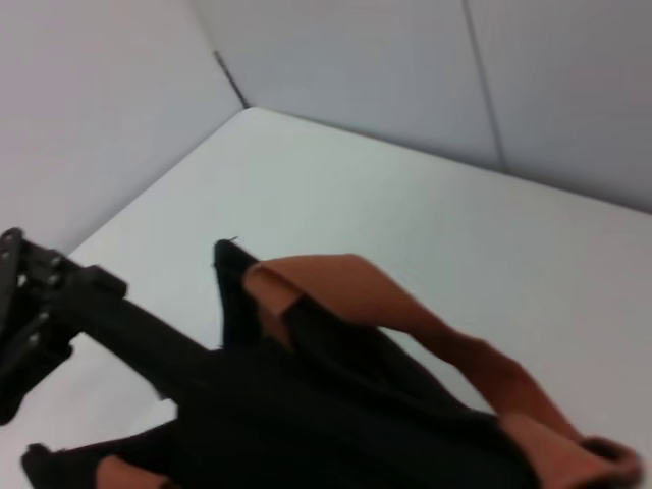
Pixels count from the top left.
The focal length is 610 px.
Could you work out the distance between point (x=211, y=194) and point (x=108, y=406) in cm?

26.4 cm

distance from camera to point (x=441, y=154) in cm?

58.9 cm

delta depth point (x=41, y=212) vs point (x=577, y=335) in cm?

28.4 cm

From the camera, how far is point (x=108, y=406) in cm?

53.0 cm

